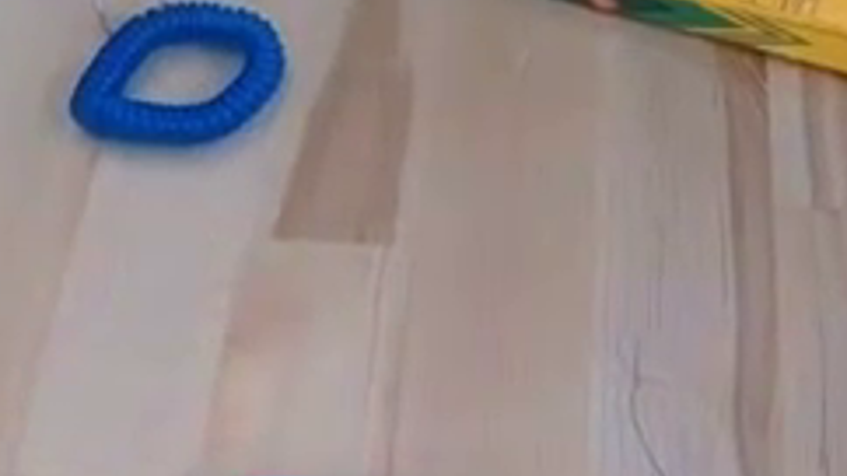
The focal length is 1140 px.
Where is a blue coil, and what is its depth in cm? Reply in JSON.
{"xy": [204, 26], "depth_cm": 31.3}
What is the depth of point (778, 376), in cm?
26.4
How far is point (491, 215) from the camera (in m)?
0.29
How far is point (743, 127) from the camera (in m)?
0.30
